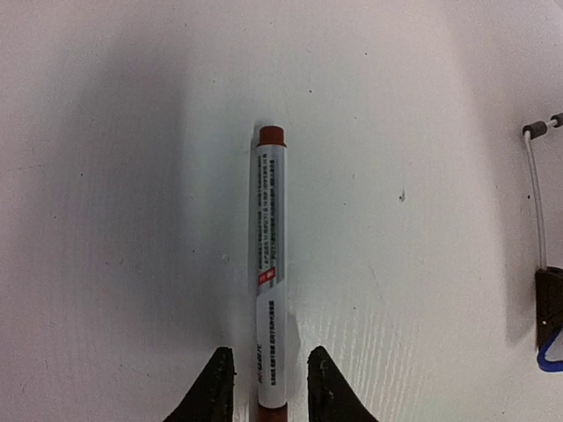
claw tip to the marker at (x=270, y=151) distance: 0.073 metres
finger-to-short reddish-brown cylindrical cap at (x=270, y=134) gap: 0.080 metres
